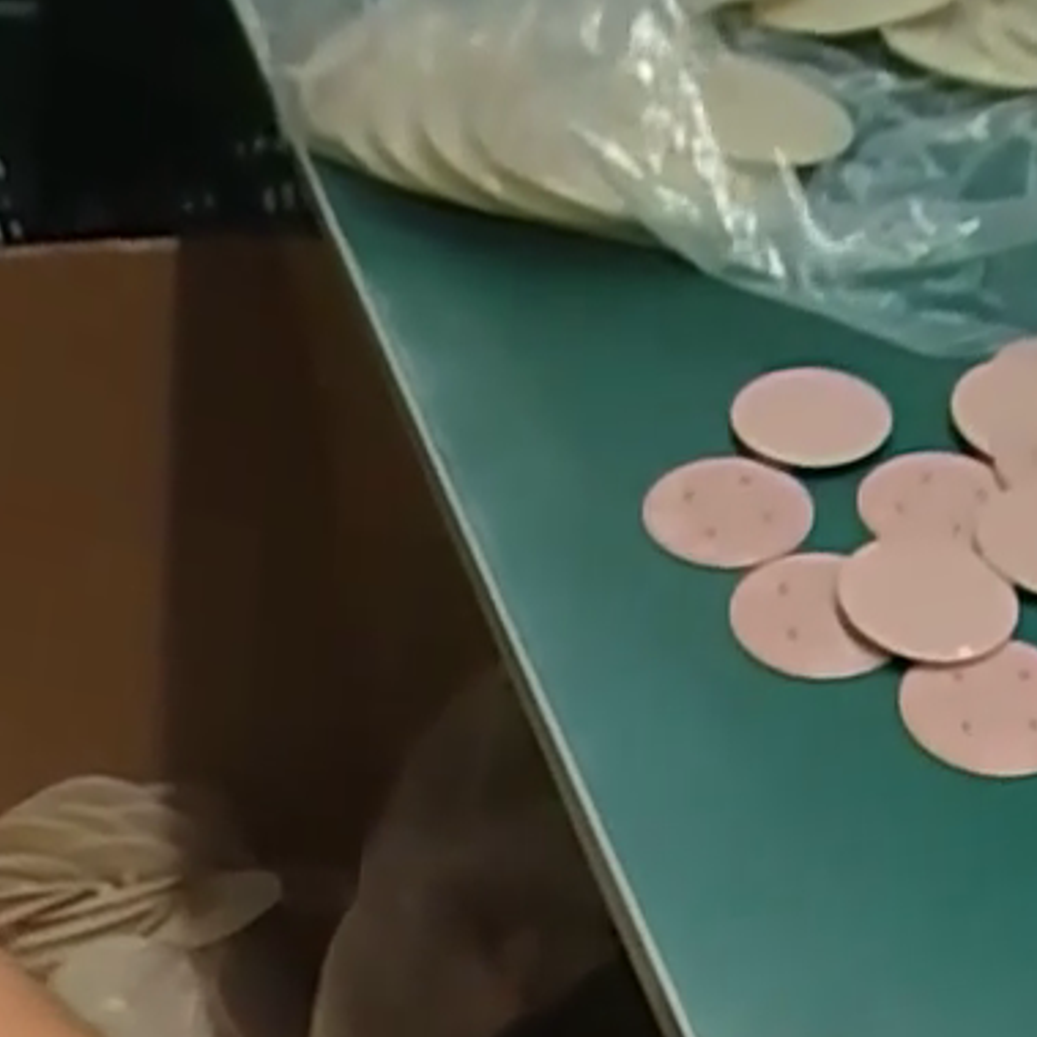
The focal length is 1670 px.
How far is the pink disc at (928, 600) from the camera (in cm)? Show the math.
Opposite edges: (838, 600), (1019, 600)
True span ≈ 4.4 cm
Span in the image = 1019 − 838 = 181 px
Depth = focal length × true span ÷ span in the image = 1670 × 4.4 ÷ 181 = 40.6 cm
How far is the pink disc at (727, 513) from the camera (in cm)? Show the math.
Opposite edges: (641, 513), (813, 513)
True span ≈ 4.5 cm
Span in the image = 813 − 641 = 172 px
Depth = focal length × true span ÷ span in the image = 1670 × 4.5 ÷ 172 = 43.7 cm
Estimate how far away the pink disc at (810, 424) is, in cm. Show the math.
Opposite edges: (729, 418), (893, 418)
True span ≈ 4.5 cm
Span in the image = 893 − 729 = 164 px
Depth = focal length × true span ÷ span in the image = 1670 × 4.5 ÷ 164 = 45.8 cm
